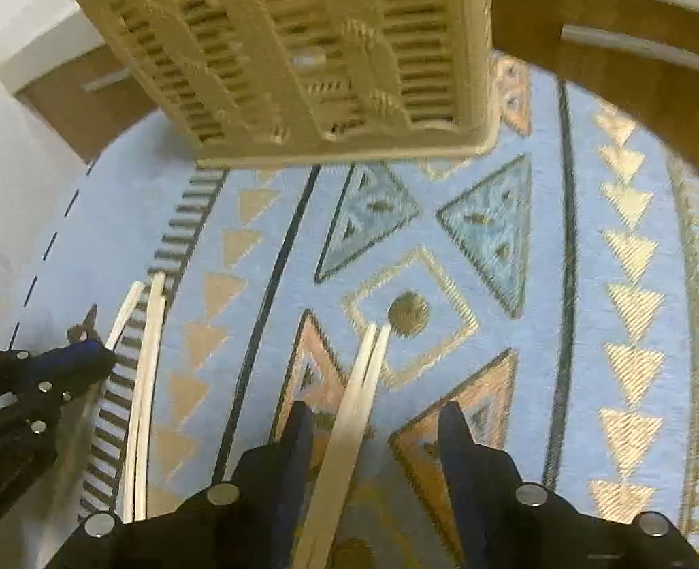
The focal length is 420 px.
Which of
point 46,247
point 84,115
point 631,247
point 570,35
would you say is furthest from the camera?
point 84,115

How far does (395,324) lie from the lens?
169 mm

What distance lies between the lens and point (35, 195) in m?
0.460

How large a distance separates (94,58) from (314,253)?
36.5 centimetres

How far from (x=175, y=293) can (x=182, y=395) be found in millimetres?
57

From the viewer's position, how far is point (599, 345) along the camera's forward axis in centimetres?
14.1

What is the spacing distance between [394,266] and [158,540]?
142mm

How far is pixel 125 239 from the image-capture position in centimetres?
24.6

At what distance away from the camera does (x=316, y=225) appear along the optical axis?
0.203 m

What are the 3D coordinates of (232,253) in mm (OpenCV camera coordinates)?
(-61, -17, 211)

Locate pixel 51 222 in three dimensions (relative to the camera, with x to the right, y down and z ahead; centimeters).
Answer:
(-26.2, -5.9, 29.7)

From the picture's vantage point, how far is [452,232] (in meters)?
0.180

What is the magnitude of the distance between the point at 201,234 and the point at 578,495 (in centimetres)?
22.1

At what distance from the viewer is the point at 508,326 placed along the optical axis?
0.155m

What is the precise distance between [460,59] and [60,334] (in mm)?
279

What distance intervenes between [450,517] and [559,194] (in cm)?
14.7

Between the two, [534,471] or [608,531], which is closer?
[608,531]

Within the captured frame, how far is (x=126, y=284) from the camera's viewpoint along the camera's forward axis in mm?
227

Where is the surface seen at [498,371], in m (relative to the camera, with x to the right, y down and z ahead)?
(0.056, 0.032, 0.149)

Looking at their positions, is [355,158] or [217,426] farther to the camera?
[355,158]

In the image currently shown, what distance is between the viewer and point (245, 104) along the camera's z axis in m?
0.193

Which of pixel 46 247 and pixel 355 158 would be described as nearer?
pixel 355 158

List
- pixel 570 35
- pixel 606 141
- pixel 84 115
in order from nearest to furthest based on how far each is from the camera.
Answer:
1. pixel 606 141
2. pixel 570 35
3. pixel 84 115
